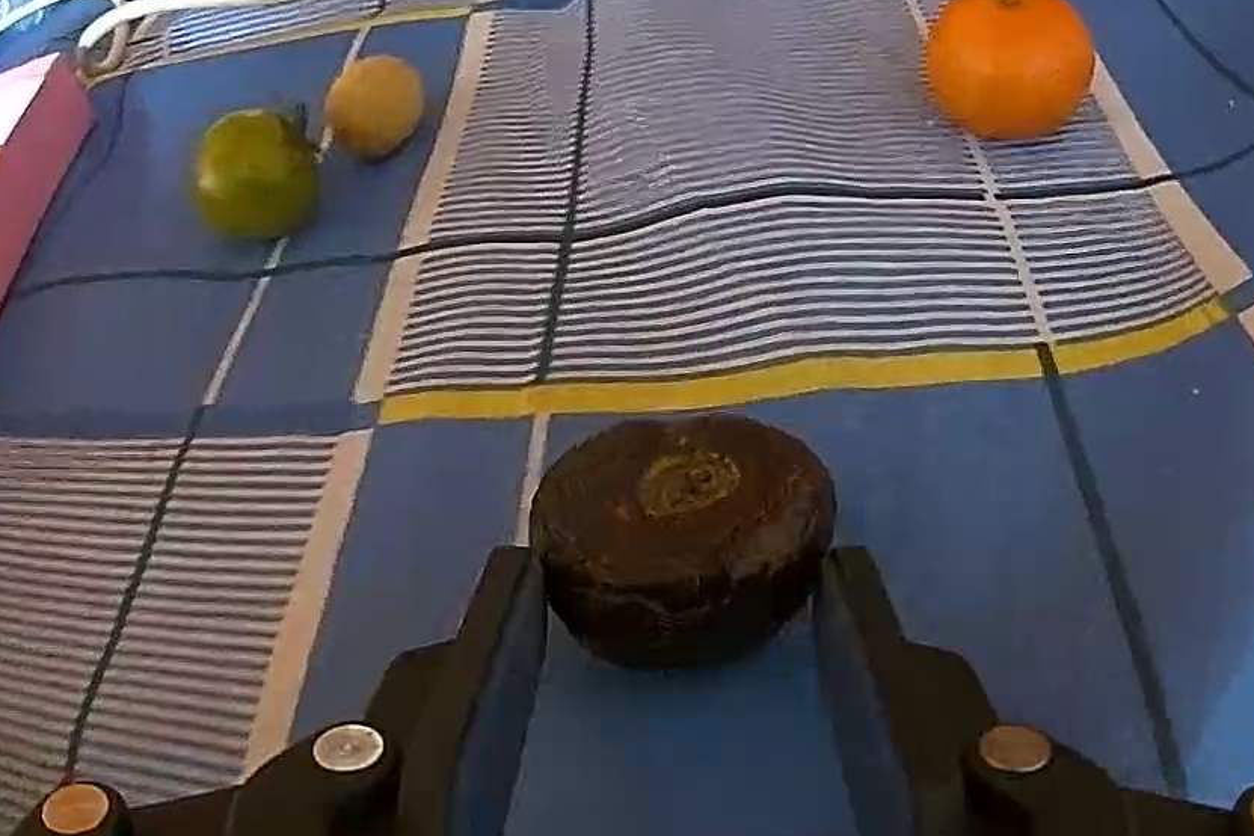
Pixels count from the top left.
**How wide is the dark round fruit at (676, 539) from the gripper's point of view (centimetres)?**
I'd estimate 3.9 centimetres.

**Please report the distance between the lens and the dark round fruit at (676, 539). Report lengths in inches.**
Depth: 4.5 inches.

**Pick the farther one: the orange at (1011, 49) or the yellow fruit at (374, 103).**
The yellow fruit sits farther back.

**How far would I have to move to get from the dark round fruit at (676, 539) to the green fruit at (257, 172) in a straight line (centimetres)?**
I'd say 14.6 centimetres.

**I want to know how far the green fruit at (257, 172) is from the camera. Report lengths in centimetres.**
That's 20.1 centimetres.

